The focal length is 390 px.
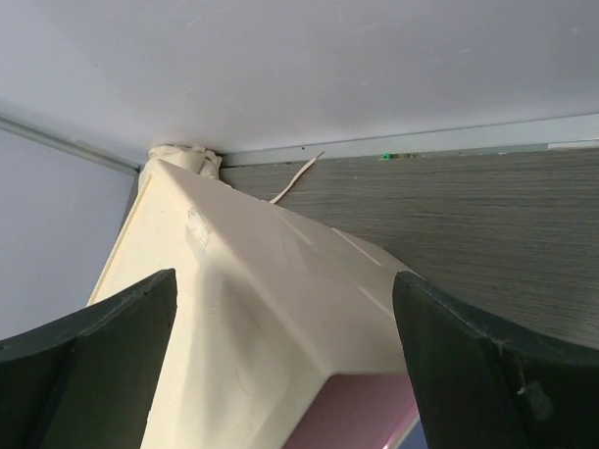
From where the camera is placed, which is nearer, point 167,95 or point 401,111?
point 401,111

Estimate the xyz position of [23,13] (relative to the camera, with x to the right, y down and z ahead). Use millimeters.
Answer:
(-259, -198, 354)

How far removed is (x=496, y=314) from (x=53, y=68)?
0.552 metres

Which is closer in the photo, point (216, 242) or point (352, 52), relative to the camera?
point (216, 242)

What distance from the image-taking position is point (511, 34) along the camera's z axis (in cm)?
24.2

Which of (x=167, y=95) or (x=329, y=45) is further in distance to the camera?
(x=167, y=95)

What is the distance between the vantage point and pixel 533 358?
0.212ft

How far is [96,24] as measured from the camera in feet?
1.127

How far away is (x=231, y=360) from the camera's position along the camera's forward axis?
0.130m

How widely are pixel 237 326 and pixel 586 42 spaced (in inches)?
10.31

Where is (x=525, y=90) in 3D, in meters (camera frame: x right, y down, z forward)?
(0.171, -0.101, 0.294)

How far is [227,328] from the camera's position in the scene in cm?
13.6

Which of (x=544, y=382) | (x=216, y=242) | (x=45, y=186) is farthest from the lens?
(x=45, y=186)

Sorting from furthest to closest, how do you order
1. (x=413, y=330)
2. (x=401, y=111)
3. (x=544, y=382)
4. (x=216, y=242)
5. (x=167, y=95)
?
1. (x=167, y=95)
2. (x=401, y=111)
3. (x=216, y=242)
4. (x=413, y=330)
5. (x=544, y=382)

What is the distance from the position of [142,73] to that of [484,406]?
45.2cm

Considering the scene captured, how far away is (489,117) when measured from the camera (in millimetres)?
340

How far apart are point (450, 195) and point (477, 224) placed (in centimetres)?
3.8

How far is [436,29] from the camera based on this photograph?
253mm

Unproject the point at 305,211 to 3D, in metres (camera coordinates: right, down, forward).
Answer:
(0.007, -0.016, 0.474)

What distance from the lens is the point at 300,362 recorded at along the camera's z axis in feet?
0.358

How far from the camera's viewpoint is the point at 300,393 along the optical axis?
0.106 m

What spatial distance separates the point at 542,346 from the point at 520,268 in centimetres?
25.2
